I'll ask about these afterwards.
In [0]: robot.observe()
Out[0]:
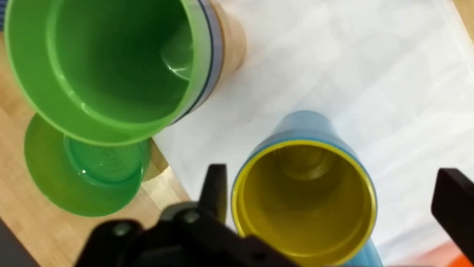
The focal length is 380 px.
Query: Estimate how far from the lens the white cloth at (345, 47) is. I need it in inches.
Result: It's 13.6 inches away.
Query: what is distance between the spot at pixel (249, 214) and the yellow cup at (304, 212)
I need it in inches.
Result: Looks like 2.6 inches.
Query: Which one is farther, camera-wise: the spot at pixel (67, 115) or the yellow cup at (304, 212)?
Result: It's the yellow cup at (304, 212).
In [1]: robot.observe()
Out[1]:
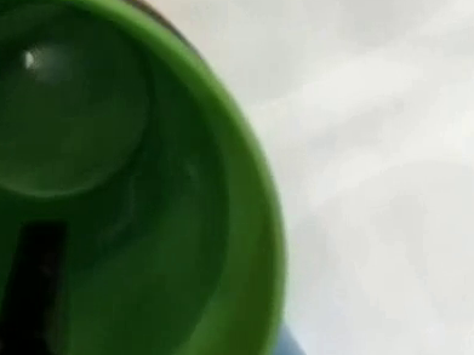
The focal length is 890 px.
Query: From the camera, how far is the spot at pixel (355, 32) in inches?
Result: Estimated at 13.1 inches.
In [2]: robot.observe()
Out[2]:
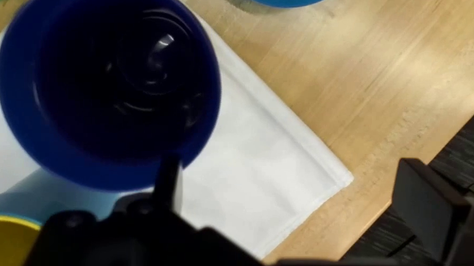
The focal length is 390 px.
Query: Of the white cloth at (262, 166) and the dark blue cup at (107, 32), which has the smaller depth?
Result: It's the dark blue cup.
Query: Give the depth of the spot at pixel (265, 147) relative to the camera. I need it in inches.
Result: Around 13.8 inches.
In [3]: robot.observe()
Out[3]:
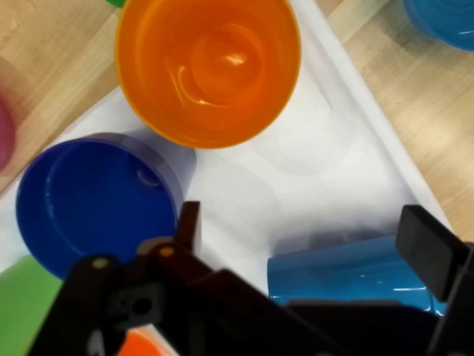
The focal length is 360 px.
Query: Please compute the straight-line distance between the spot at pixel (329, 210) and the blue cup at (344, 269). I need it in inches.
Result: It's about 2.6 inches.
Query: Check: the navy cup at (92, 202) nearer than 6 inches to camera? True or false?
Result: false
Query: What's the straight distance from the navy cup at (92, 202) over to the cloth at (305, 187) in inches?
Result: Around 7.5 inches.
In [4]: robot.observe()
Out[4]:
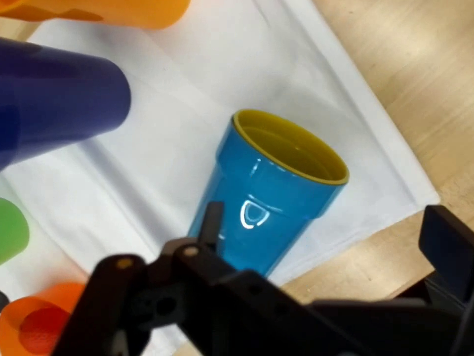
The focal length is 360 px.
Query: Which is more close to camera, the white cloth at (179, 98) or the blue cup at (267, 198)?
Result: The blue cup is closer to the camera.
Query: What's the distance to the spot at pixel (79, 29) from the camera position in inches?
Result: Somewhere near 12.2 inches.
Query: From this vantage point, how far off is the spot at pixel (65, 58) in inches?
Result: The depth is 10.0 inches.
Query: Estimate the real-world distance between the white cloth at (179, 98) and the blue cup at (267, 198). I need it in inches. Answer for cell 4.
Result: 5.7 inches or so.
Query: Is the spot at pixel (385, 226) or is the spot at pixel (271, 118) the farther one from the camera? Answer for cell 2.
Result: The farther one is the spot at pixel (385, 226).
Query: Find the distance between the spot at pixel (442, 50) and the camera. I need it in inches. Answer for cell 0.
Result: I'd say 13.0 inches.
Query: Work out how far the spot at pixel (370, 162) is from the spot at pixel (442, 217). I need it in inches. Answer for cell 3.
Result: Straight line: 3.4 inches.
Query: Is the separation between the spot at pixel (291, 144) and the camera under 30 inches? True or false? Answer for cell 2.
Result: true
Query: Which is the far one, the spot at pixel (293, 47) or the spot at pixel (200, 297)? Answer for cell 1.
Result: I'd go with the spot at pixel (293, 47).
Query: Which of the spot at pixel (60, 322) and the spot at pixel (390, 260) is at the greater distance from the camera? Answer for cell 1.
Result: Looks like the spot at pixel (390, 260).
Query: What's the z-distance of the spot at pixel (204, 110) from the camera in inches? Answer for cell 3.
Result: About 9.0 inches.
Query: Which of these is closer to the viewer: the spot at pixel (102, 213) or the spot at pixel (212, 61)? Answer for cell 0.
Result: Pretty sure it's the spot at pixel (212, 61).
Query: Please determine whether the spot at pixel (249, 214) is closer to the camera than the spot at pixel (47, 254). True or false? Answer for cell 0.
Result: true
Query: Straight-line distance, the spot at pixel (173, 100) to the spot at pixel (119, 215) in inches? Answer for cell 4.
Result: It's about 4.9 inches.
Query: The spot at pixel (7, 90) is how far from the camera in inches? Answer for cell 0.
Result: 17.1 inches from the camera.
